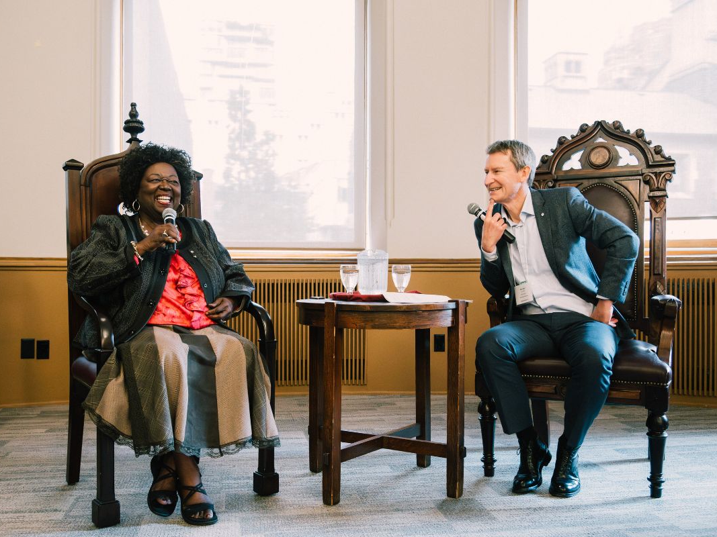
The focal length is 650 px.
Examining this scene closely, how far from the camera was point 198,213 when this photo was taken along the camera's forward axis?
261 cm

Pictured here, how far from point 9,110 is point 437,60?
243 centimetres

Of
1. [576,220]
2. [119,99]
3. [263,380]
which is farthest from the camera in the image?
[119,99]

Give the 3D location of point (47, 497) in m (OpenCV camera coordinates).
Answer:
(-1.03, 0.76, 2.15)

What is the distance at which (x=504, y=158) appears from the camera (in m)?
2.54

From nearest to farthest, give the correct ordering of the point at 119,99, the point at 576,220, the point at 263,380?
the point at 263,380 → the point at 576,220 → the point at 119,99

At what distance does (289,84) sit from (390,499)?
2.75 metres

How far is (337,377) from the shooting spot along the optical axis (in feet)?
6.84

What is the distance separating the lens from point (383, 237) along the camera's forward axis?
158 inches

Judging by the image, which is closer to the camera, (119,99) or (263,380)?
(263,380)

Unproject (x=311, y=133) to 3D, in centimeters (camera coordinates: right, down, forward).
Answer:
(-29, -85, 410)

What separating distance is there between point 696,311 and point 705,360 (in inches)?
11.0

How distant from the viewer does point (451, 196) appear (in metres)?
3.92

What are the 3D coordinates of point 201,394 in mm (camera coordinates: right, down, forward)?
(-482, 387, 2009)

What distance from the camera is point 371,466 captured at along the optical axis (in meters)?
2.53

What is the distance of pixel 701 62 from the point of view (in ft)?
12.8

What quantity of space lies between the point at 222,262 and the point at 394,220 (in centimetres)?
167

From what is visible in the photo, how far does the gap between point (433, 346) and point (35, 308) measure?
7.48ft

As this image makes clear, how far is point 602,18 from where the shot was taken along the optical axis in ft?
13.2

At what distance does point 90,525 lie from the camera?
191cm

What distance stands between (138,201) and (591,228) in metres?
1.68

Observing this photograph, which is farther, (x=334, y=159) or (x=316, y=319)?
(x=334, y=159)

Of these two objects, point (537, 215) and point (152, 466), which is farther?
point (537, 215)
